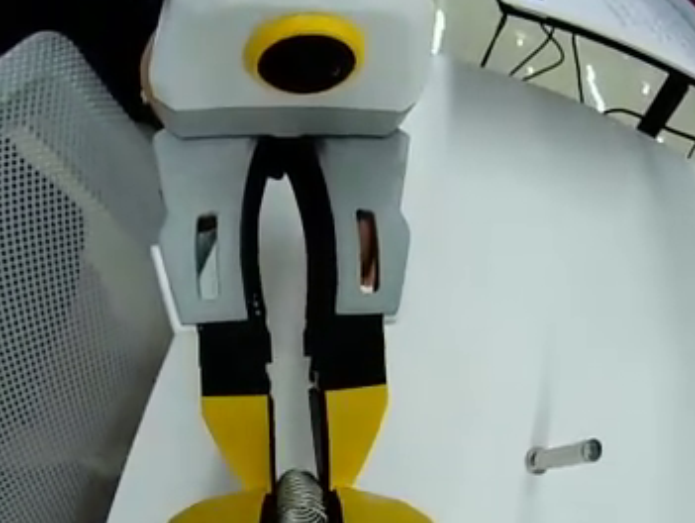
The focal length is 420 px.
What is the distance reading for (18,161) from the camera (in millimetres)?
153

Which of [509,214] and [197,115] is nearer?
[197,115]

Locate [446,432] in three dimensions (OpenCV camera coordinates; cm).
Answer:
(5.8, 9.3, 21.6)

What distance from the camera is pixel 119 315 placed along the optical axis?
0.755 feet

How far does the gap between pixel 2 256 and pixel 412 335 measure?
0.230 m

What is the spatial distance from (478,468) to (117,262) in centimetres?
24.4

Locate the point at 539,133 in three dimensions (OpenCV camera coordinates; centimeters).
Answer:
(18.7, -12.5, 36.3)

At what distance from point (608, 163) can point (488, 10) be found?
73.1 centimetres

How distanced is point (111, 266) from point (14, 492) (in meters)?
0.149

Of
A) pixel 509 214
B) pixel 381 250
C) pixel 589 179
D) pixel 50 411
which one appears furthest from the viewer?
pixel 589 179

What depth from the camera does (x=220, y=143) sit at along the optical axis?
12.3cm

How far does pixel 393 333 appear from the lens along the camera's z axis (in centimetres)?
24.4

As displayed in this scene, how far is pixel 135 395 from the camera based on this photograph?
241mm

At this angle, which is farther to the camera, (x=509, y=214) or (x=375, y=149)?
(x=509, y=214)

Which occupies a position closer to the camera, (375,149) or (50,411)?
(375,149)

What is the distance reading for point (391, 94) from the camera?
10.8 cm

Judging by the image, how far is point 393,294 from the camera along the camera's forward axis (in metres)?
0.133

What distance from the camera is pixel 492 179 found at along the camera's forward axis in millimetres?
320

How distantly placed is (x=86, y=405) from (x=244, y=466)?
6.08 inches

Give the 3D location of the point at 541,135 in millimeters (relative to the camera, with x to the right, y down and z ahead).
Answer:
(189, -123, 362)

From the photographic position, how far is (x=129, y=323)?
0.779ft

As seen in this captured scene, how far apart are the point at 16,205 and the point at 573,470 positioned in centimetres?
34.4

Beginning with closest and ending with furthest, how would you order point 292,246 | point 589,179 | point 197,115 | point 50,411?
point 197,115
point 50,411
point 292,246
point 589,179
